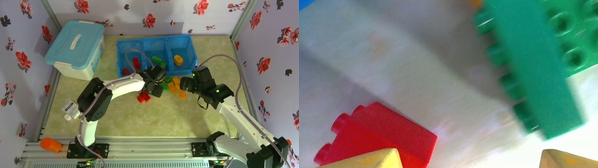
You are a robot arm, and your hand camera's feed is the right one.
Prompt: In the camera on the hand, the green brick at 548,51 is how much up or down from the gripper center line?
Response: 3.6 centimeters up relative to the gripper axis.

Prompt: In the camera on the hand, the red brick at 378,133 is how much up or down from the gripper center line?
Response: 0.3 centimeters up relative to the gripper axis.

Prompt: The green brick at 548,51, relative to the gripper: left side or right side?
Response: My answer: right.

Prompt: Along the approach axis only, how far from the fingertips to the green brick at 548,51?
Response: 1.5 centimeters along the approach axis.

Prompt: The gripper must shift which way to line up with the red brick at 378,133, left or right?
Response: Left.

